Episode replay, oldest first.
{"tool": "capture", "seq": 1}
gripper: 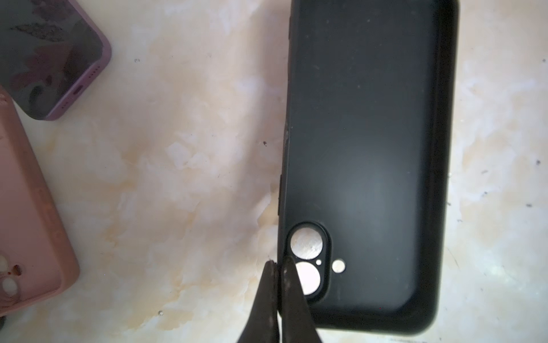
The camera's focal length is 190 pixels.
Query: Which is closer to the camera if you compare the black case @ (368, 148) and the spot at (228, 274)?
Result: The black case @ (368, 148), I think.
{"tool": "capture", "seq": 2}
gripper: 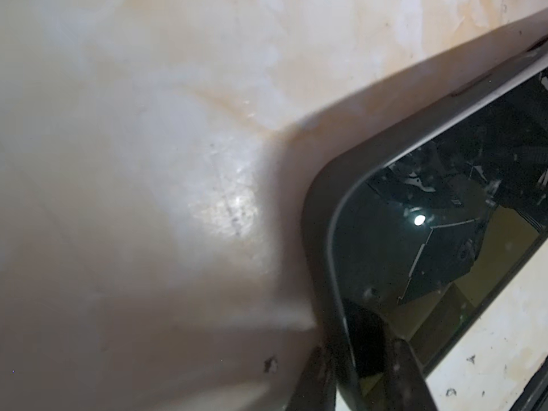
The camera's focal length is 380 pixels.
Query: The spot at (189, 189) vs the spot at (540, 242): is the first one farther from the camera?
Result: No.
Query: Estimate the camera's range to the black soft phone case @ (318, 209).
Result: 3.2in.
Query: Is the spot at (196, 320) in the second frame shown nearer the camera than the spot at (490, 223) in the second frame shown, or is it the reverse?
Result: That would be the spot at (196, 320) in the second frame shown.
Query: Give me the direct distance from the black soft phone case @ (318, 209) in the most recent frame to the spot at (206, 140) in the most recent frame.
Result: Straight line: 1.0in.
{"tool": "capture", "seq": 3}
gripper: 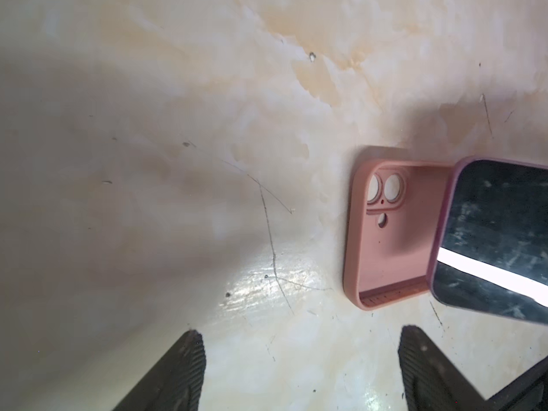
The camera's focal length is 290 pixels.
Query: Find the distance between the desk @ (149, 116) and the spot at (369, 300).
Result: About 5.3in apart.
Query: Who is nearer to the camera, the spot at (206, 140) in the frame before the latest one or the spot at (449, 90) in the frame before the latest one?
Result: The spot at (206, 140) in the frame before the latest one is closest.
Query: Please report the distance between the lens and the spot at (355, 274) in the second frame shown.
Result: It's about 3.3in away.
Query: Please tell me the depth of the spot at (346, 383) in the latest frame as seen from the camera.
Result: Approximately 6.5in.
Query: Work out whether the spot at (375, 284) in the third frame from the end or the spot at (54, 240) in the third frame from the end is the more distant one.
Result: The spot at (54, 240) in the third frame from the end, I'd say.
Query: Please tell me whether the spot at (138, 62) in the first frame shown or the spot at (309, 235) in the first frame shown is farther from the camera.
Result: The spot at (138, 62) in the first frame shown is further away.
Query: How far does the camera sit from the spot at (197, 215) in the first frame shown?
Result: Looks like 5.3in.
